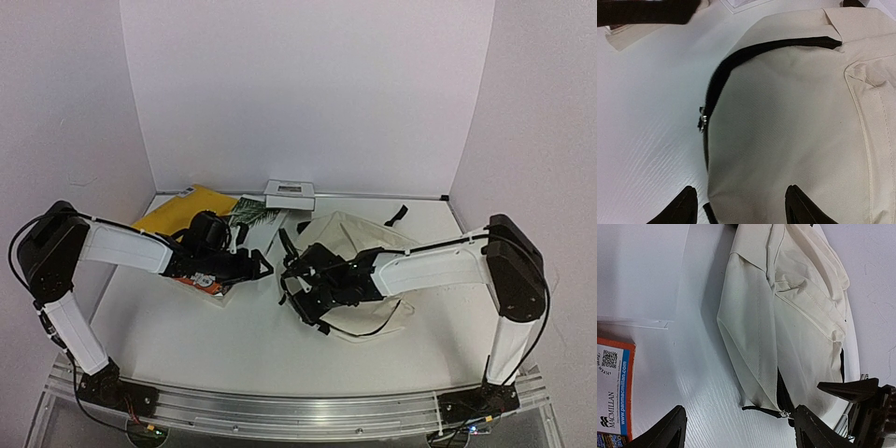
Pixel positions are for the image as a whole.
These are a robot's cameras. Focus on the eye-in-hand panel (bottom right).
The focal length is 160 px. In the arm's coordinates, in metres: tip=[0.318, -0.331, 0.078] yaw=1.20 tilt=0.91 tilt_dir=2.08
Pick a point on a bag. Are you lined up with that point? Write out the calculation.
Bag: at (793, 317)
Spot straight below the gripper: (697, 395)
Gap right in the picture ≈ 0.136 m
Gap up in the picture ≈ 0.102 m
Picture right, in the arm's axes = (cos(yaw), sin(yaw)) = (cos(1.20), sin(1.20)) = (0.362, 0.932)
Picture up, in the arm's axes = (-sin(yaw), cos(yaw)) = (-0.932, 0.362)
Move = gap right × picture right + gap up × picture up = 0.136 × (0.362, 0.932) + 0.102 × (-0.932, 0.362) = (-0.046, 0.164) m
Target = tip + move = (0.318, -0.331) + (-0.046, 0.164) = (0.272, -0.167) m
Distance to move = √((-0.046)² + 0.164²) = 0.170 m
Lined up (within 0.02 m)? 0.170 ≥ 0.02, so no
